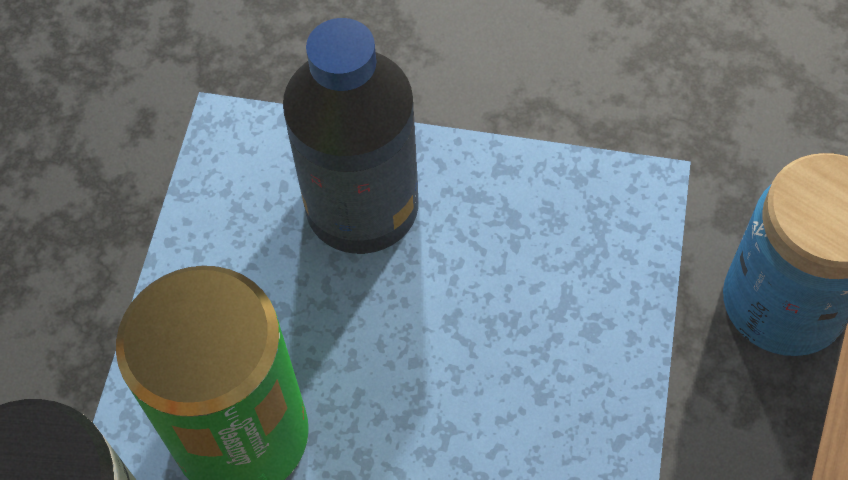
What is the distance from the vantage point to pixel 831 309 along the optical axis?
0.568 metres

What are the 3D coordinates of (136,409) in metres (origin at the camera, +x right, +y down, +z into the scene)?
(-0.142, 0.084, 0.617)

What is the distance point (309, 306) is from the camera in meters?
0.641

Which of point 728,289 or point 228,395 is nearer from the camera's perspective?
point 228,395

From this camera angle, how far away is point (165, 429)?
1.689ft

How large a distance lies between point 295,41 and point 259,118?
0.056 meters

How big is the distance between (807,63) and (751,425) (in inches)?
8.72

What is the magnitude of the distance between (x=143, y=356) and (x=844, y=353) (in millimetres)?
1017

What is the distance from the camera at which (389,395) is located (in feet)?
2.024

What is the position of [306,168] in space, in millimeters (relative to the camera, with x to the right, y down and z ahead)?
(-56, -34, 594)

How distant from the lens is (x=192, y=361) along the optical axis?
49.6cm

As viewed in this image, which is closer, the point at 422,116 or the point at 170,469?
the point at 170,469

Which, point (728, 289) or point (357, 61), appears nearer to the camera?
point (357, 61)

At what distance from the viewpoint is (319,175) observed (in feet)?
1.938

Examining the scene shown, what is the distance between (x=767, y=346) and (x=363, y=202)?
210 millimetres

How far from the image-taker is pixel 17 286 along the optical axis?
65.1 centimetres

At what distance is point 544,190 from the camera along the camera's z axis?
670 millimetres

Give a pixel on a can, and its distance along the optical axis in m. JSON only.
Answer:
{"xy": [214, 375], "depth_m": 0.493}
